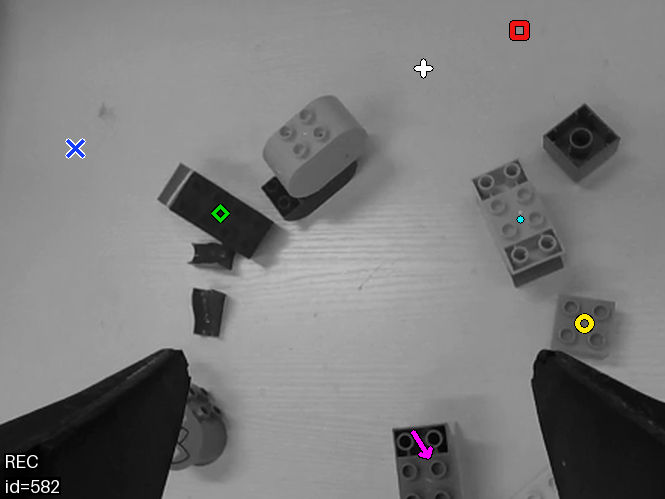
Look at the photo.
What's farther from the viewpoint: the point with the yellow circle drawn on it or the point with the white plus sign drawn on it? The point with the white plus sign drawn on it is the farther one.
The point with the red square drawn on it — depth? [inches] That's 15.9 inches.
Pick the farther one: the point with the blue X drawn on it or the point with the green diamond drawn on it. Farther: the point with the blue X drawn on it
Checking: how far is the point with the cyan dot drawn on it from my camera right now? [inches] Roughly 13.1 inches from the viewpoint.
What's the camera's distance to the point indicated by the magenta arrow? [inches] The camera is 12.5 inches from the point indicated by the magenta arrow.
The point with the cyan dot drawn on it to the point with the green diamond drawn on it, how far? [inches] Best guess: 7.6 inches.
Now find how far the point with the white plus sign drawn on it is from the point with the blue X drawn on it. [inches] They're about 11.5 inches apart.
